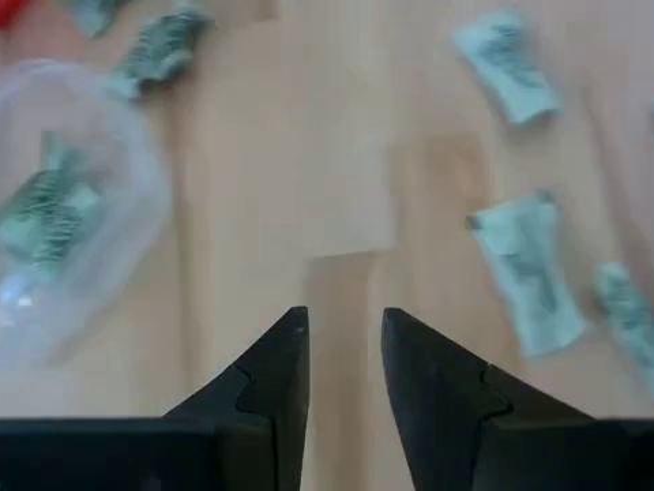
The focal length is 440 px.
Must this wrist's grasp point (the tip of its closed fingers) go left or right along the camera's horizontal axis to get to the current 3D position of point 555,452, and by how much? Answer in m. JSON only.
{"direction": "right", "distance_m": 0.018}

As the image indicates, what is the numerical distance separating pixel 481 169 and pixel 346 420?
0.12 meters

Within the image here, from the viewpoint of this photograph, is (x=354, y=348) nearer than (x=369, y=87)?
Yes

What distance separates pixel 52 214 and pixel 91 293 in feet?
0.14

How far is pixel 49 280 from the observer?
206 millimetres

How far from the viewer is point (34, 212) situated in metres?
0.21

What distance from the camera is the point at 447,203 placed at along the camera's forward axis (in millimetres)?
195

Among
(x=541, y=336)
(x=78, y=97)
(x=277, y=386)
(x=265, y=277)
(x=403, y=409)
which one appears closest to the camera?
(x=277, y=386)

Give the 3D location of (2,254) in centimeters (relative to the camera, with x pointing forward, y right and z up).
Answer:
(22.7, -17.5, -0.5)

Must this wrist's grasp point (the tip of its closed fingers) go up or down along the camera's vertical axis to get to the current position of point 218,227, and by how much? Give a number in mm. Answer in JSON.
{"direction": "up", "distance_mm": 29}

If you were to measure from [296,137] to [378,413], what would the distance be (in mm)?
131

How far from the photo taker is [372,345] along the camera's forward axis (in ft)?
0.62

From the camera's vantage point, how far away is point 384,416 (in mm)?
182

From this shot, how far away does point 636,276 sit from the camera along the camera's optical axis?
0.18 metres

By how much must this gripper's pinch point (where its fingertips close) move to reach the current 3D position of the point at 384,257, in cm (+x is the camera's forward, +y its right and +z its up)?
(8.5, 2.0, 1.5)

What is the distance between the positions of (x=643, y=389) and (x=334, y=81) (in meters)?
0.18

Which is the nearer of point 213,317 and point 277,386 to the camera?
point 277,386

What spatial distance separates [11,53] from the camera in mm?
253

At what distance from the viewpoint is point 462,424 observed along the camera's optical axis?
2.53 inches

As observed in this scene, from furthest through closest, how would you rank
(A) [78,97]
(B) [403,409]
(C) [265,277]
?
(A) [78,97]
(C) [265,277]
(B) [403,409]

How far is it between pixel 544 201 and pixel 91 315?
21.5 centimetres

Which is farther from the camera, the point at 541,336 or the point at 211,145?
the point at 211,145

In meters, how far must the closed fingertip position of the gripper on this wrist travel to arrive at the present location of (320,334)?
0.09

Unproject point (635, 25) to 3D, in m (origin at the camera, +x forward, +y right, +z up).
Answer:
(0.197, 0.134, 0.096)

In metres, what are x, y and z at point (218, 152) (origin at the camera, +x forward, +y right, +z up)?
(0.218, -0.054, 0.047)

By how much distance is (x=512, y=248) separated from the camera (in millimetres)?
185

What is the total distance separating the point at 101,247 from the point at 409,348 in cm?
18.5
